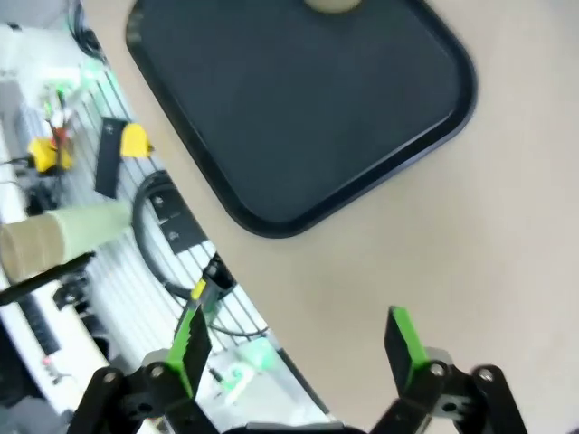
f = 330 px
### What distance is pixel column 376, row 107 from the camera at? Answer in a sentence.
Pixel column 376, row 107 sits about 25.4 centimeters away.

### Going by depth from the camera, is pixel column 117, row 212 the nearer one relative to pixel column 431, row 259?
no

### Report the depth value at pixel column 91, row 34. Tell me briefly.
Maybe 46.2 centimeters.

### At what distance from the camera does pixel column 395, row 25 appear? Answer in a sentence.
It's 23.3 centimeters away.

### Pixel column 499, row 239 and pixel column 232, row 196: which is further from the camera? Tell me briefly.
Farther: pixel column 232, row 196

